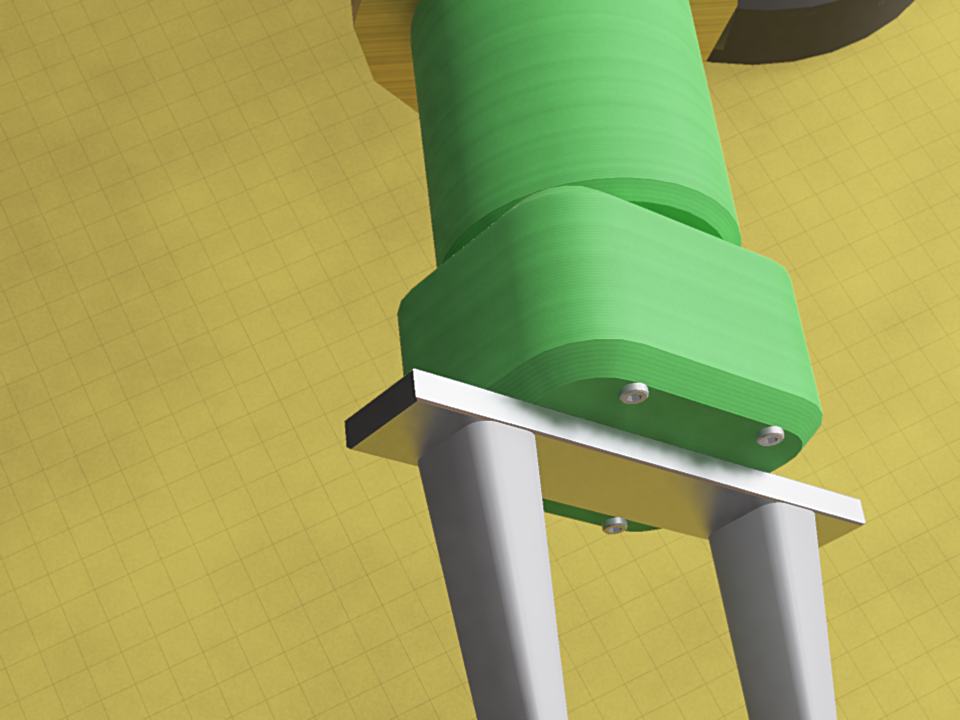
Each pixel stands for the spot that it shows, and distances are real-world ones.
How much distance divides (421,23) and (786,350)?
103 mm

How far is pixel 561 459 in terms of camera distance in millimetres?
297

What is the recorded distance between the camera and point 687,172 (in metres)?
0.32

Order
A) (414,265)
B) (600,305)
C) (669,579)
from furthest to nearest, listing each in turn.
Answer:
(414,265) > (669,579) > (600,305)

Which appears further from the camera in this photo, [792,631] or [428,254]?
[428,254]

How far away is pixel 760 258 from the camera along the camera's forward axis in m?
0.32

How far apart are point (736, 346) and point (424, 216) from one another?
201mm

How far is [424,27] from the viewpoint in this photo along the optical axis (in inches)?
13.79

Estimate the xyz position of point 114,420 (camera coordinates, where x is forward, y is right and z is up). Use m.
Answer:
(0.463, -0.098, -0.016)

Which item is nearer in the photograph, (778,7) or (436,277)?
(436,277)

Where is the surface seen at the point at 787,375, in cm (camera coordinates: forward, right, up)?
(31.0, 5.6, -0.3)

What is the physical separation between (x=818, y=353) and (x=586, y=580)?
0.307 feet

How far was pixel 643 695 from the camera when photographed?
435 mm

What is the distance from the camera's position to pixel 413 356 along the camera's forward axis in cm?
31.5

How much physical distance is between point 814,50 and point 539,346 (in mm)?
258

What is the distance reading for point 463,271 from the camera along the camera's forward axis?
1.012ft

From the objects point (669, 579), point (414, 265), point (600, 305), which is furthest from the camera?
point (414, 265)

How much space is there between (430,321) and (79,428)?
18.0 cm

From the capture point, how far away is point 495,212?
315 millimetres

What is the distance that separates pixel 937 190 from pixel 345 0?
0.609 ft

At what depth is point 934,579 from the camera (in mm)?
450

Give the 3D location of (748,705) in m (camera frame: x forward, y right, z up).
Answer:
(0.314, 0.049, -0.063)
